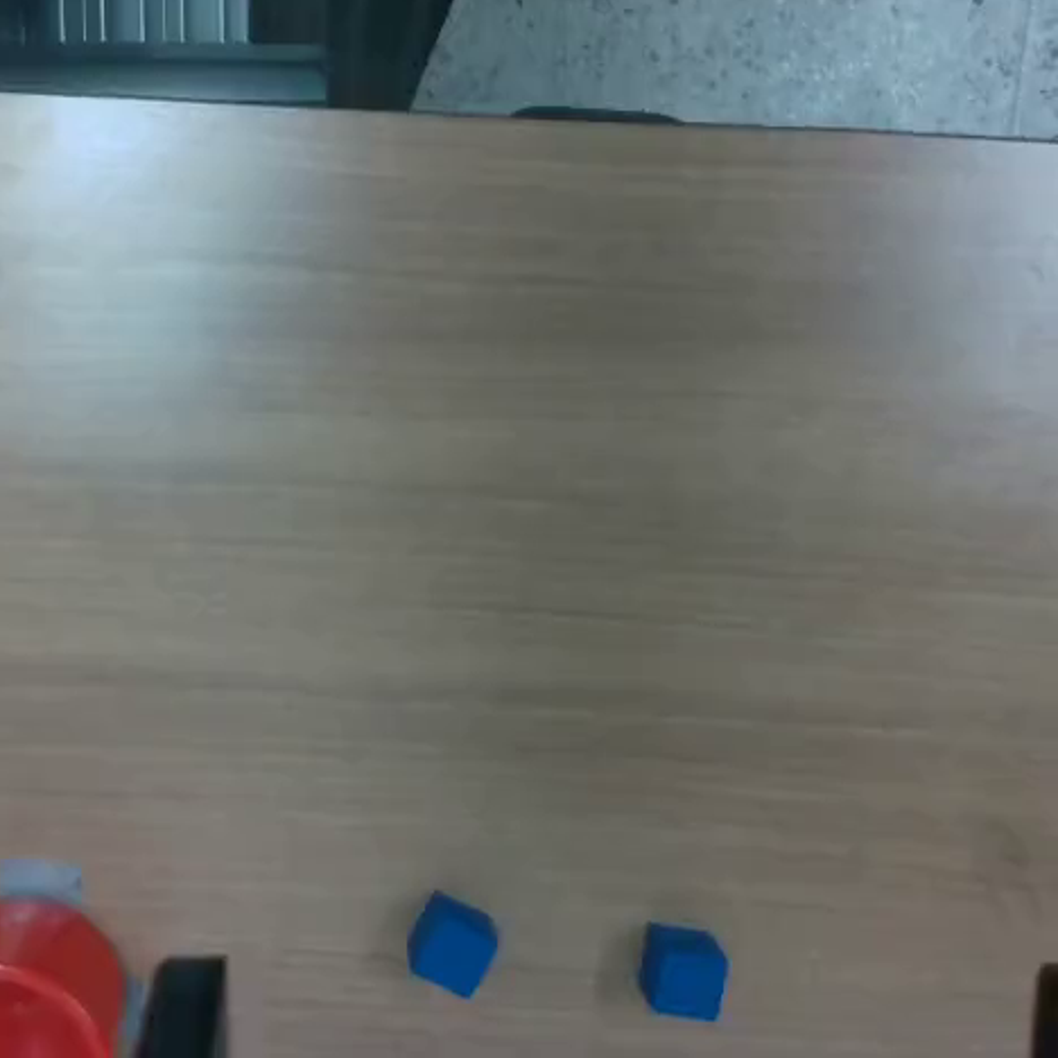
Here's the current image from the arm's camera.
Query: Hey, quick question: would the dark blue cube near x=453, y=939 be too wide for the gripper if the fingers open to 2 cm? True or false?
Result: True.
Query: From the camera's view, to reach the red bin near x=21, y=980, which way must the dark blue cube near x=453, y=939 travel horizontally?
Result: Left.
